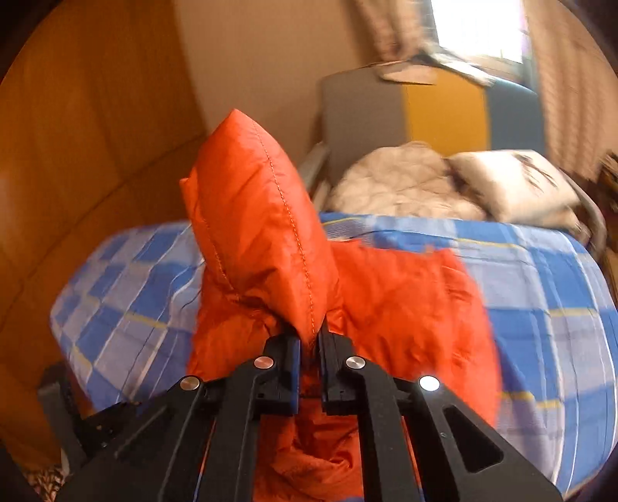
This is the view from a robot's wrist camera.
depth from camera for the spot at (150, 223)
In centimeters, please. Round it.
113
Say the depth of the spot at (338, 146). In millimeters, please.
978
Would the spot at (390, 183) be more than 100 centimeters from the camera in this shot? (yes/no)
No
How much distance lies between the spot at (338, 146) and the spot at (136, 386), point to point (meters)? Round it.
1.08
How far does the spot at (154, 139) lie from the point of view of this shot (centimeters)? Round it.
105
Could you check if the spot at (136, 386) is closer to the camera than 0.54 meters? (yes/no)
Yes
